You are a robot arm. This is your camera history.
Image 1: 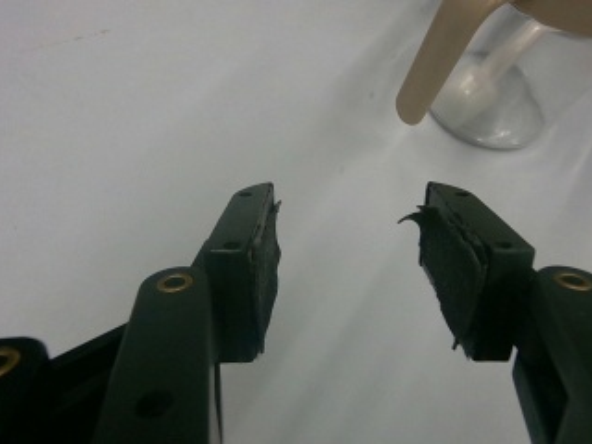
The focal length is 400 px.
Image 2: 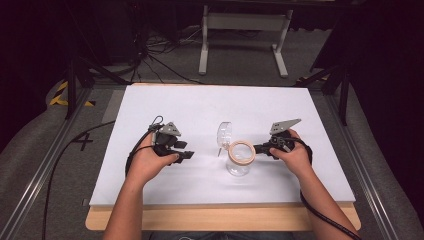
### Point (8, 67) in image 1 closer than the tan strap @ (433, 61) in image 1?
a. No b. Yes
a.

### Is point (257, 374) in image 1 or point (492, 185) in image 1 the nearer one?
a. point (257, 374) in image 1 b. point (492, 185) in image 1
a.

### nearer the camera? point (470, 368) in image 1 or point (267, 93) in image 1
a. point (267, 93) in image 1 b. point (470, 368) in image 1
b.

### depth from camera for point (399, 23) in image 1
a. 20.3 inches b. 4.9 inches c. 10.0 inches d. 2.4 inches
c.

